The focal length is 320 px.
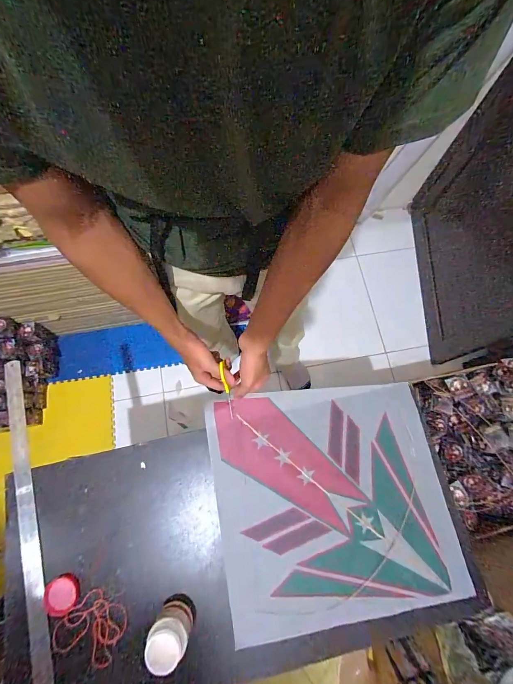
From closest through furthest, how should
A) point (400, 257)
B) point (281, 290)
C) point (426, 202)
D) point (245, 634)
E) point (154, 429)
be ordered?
point (281, 290)
point (245, 634)
point (154, 429)
point (426, 202)
point (400, 257)

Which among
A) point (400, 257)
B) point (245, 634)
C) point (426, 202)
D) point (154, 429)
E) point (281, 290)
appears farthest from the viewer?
point (400, 257)

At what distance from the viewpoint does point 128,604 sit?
528 mm

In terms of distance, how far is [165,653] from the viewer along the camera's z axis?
44.6cm

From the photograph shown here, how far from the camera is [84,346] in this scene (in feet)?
4.377

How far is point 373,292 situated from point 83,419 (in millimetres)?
1427

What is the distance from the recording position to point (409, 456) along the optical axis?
60.7cm

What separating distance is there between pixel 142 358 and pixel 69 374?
29.6 centimetres

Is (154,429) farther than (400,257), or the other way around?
(400,257)

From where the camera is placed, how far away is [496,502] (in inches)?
32.84

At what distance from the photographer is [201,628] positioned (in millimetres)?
518

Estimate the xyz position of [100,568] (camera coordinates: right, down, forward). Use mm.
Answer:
(-268, 387, 539)

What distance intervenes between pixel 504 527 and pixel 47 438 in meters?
1.494

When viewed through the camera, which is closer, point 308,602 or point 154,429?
point 308,602

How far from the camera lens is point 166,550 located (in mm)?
551

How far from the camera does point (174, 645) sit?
452mm

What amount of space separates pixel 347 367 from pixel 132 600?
122.1 centimetres

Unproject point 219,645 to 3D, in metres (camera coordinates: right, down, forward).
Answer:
(-0.060, 0.487, 0.506)

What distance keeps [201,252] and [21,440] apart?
500 millimetres

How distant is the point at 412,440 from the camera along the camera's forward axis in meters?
0.612

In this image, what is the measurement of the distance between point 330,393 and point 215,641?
0.455 m

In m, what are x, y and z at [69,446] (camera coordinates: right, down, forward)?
(-0.734, 0.408, 1.235)

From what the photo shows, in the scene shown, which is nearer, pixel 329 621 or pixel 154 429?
pixel 329 621
